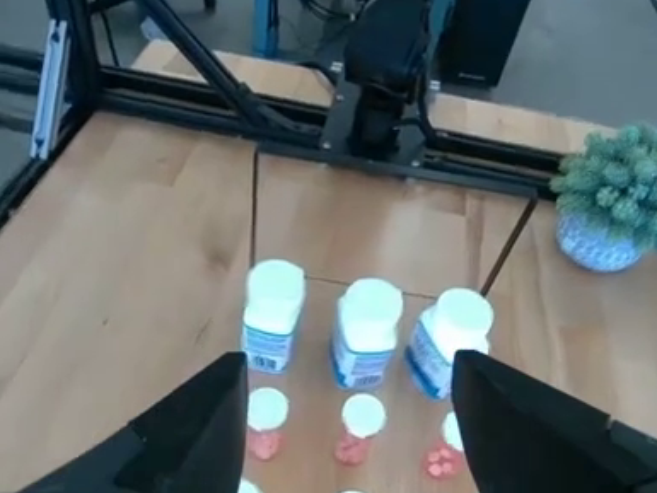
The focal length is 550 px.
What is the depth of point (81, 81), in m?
0.666
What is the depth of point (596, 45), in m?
2.973
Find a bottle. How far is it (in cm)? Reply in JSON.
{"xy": [369, 304], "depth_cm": 37.8}
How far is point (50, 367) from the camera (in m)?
0.463
